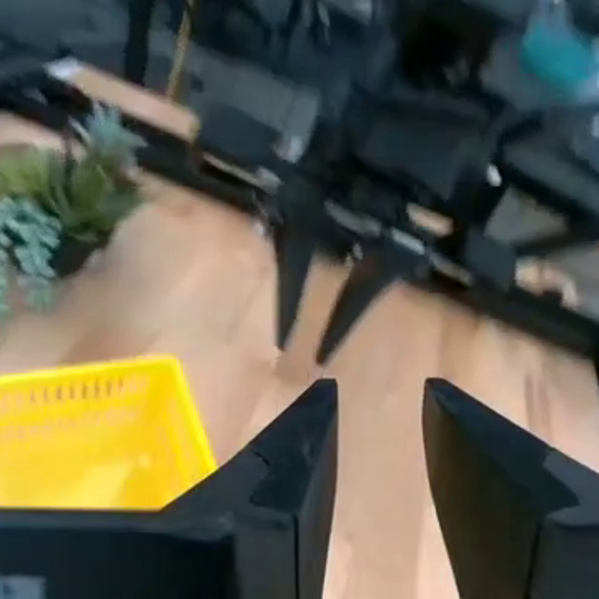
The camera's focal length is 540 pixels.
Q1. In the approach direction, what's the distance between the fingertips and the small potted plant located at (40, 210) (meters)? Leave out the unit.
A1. 0.293

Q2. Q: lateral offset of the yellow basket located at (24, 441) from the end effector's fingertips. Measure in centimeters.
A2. 19.7 left

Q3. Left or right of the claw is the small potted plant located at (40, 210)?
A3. left

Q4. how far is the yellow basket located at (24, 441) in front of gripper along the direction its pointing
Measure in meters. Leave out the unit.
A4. 0.183

